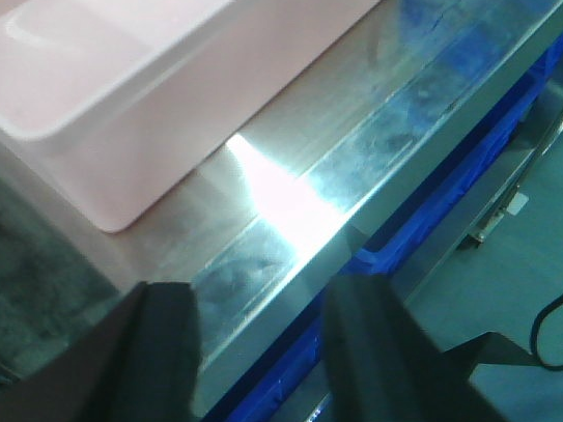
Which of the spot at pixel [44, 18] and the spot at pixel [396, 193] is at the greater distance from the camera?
the spot at pixel [44, 18]
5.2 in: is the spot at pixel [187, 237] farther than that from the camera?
yes
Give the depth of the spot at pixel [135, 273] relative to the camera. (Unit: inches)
approximately 10.3 in
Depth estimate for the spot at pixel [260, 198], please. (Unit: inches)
approximately 10.9 in
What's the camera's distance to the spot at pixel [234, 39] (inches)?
approximately 9.9 in
